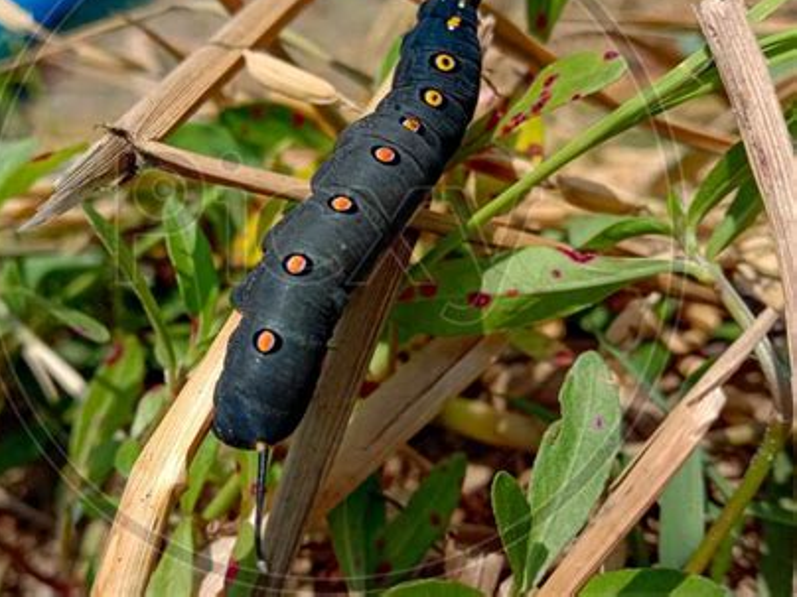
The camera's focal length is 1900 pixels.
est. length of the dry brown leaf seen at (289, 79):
1.7cm
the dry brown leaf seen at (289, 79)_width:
0.5cm
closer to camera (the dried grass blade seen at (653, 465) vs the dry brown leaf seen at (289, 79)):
the dried grass blade
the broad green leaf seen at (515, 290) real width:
1.1cm
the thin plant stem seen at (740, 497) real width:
0.3cm
